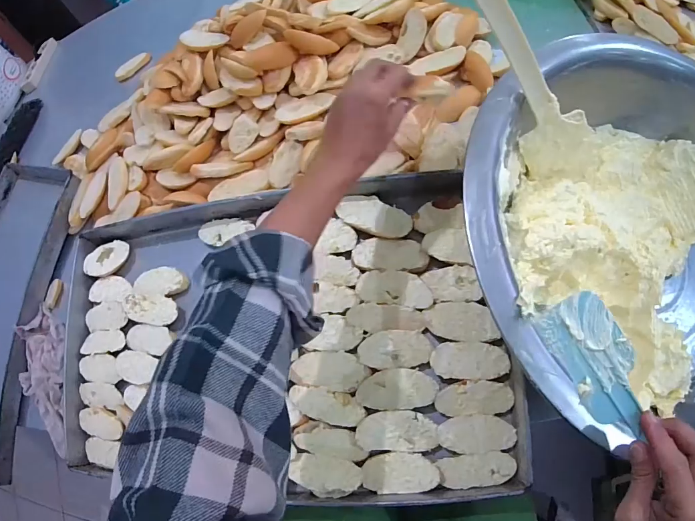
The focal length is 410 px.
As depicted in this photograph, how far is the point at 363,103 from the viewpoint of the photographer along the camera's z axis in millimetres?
358

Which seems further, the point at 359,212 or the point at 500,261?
the point at 359,212

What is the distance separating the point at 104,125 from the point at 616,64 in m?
0.842

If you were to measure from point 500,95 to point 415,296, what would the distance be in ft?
0.769

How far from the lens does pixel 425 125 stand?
0.539 m

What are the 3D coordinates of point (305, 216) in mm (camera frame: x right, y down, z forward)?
(-36, -37, 344)

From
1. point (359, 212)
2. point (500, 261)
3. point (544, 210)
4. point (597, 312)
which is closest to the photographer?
point (597, 312)

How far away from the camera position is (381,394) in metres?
0.427

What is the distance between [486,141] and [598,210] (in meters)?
0.185

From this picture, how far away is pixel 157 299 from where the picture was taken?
52.5 cm

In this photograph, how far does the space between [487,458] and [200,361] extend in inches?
12.30

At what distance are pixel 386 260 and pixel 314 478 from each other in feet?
0.863

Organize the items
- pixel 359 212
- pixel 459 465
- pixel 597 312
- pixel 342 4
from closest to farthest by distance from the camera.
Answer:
pixel 597 312, pixel 459 465, pixel 359 212, pixel 342 4

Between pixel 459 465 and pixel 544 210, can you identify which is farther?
pixel 544 210

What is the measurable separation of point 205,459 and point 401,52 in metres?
0.585

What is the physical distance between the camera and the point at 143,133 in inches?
23.71

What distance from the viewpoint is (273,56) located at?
1.797ft

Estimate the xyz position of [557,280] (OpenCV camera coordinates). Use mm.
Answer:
(238, 21, 425)

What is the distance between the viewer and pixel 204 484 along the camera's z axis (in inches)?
7.60

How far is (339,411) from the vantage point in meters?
0.431

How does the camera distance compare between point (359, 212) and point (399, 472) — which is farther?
point (359, 212)

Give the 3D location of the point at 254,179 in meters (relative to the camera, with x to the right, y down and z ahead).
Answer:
(-0.125, -0.108, 0.535)

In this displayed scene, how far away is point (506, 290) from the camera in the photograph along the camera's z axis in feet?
1.001
